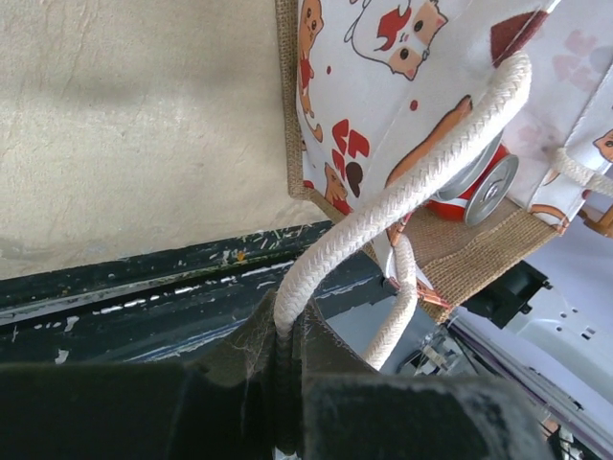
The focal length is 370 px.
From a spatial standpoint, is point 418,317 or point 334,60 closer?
point 334,60

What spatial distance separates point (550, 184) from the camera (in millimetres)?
256

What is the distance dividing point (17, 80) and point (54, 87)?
0.49 inches

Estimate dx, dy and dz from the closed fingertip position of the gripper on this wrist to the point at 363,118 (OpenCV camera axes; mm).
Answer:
(29, -72, 4)

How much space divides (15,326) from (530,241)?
32.2 centimetres

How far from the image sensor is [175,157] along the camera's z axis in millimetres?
217

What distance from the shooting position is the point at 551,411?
725 millimetres

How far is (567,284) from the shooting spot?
0.698 m

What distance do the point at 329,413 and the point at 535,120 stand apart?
0.905 feet

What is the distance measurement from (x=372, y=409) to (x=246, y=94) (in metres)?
0.220

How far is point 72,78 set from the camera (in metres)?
0.163

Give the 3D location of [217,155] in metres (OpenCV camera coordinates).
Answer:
(-0.059, -0.049, 0.234)

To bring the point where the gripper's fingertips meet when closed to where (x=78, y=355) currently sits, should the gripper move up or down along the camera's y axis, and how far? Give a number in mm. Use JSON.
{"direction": "down", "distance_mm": 58}

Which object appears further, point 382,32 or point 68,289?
point 68,289

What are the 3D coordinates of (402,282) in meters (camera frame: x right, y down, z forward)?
(0.040, 0.022, 0.164)

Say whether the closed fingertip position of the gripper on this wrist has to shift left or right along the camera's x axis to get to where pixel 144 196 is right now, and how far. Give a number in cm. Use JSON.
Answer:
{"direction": "left", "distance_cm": 9.0}

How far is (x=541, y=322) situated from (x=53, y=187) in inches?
19.11

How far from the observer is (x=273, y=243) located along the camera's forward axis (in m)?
0.332

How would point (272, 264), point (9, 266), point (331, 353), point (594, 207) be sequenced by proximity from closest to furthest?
point (331, 353) < point (9, 266) < point (272, 264) < point (594, 207)

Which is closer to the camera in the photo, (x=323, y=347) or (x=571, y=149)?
(x=323, y=347)

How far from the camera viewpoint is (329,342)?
0.293 feet

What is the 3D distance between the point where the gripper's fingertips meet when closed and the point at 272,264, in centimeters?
19.3

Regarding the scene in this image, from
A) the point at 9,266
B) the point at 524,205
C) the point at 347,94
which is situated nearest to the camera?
the point at 347,94

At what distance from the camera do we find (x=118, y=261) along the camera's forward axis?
236 millimetres

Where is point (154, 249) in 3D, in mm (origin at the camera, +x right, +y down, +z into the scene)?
(-104, 11, 246)

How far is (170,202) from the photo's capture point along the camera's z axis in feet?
0.763

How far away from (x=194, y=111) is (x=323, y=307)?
287mm
